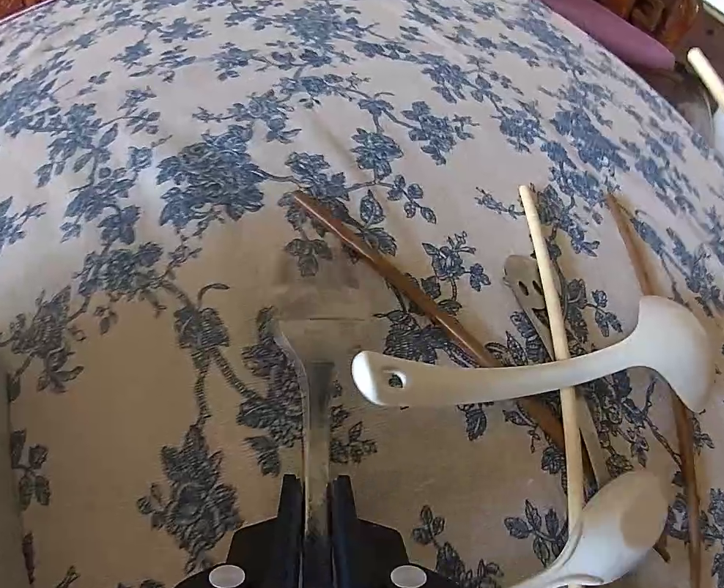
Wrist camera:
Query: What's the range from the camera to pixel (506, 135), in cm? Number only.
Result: 23.9
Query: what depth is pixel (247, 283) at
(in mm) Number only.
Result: 161
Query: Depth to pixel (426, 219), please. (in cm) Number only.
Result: 19.0
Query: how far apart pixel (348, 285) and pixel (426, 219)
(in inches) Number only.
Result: 2.0
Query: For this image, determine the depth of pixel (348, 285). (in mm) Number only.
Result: 165
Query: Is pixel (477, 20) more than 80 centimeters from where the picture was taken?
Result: no
